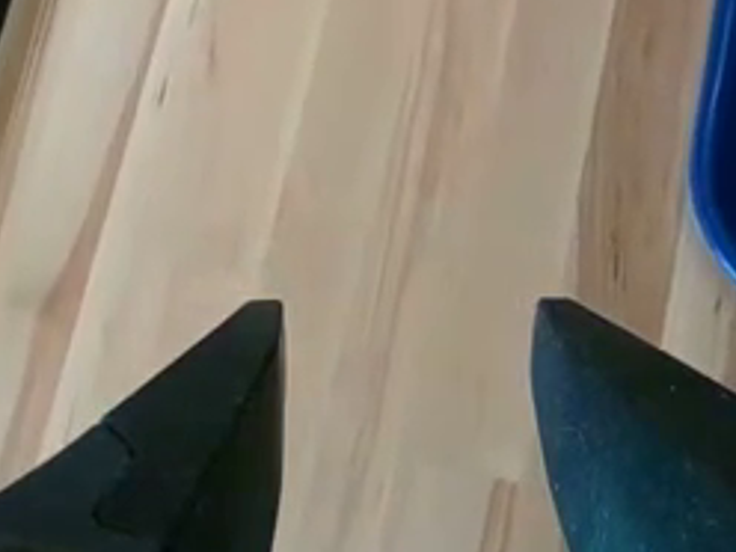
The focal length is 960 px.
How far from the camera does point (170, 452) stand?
7.1 centimetres

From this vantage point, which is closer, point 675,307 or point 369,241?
point 675,307

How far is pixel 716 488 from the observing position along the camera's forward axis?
0.07m

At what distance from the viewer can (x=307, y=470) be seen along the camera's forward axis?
43.4 centimetres

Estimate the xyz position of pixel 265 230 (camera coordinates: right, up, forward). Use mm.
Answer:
(-49, 23, 456)

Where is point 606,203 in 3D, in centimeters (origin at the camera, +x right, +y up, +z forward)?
(10.3, 3.2, 41.8)

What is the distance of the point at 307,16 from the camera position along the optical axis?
0.47 meters

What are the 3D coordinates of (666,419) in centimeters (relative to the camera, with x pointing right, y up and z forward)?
(2.4, -1.1, 7.8)

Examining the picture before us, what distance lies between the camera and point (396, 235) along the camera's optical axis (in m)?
0.44

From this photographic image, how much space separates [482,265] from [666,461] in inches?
13.88

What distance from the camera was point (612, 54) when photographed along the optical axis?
42.7 centimetres

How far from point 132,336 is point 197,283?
0.136 ft

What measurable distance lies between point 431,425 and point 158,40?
0.785 ft

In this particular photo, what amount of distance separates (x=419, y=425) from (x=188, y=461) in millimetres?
361

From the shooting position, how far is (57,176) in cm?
49.0

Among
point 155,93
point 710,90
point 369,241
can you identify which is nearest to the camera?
point 710,90

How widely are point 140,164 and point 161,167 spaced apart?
0.01 metres

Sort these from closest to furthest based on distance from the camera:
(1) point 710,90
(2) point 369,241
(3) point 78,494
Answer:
(3) point 78,494 → (1) point 710,90 → (2) point 369,241

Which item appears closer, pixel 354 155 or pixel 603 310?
pixel 603 310

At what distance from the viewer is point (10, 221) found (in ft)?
1.62

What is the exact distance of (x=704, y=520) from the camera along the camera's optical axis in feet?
0.23

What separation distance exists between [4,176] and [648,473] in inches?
18.71
